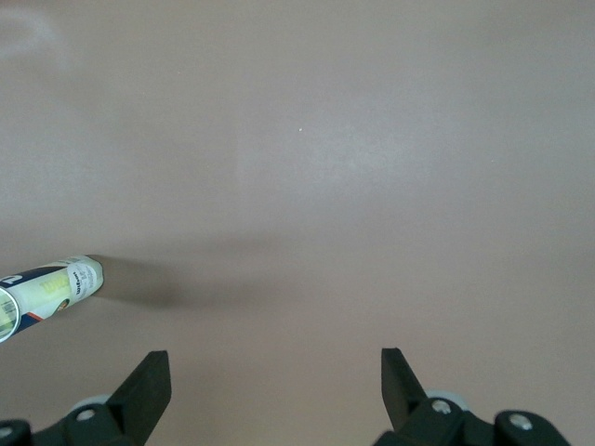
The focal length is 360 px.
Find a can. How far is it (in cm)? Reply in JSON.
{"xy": [46, 287], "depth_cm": 47.8}
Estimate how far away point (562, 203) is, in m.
0.63
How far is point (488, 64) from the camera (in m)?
0.60
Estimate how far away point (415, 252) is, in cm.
63.4
